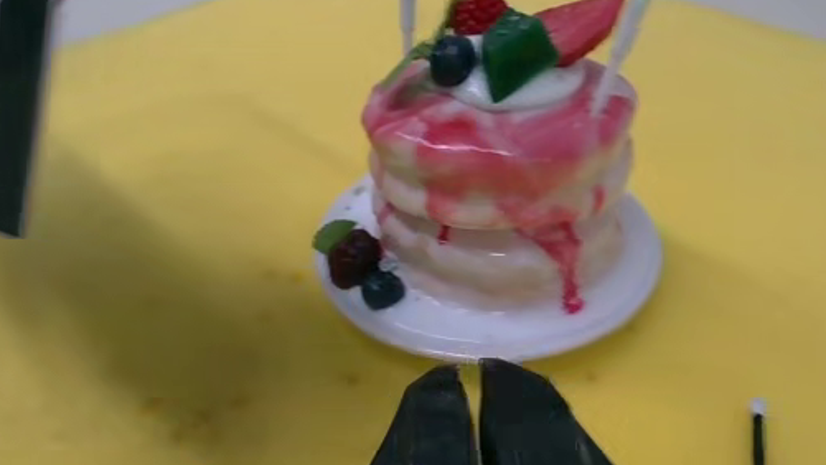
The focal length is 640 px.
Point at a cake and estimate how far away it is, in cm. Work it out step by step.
Position in the image: (500, 173)
Endpoints: (366, 132), (632, 159)
Apparent span = √((632 - 366)² + (159 - 132)²) = 267 px
Physical span ≈ 8.1 cm
Distance = focal length × physical span / apparent span = 640 × 8.1 / 267 = 19.4 cm
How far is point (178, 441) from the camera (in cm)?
19.2
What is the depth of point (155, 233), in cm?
26.7
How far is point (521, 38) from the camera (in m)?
0.17
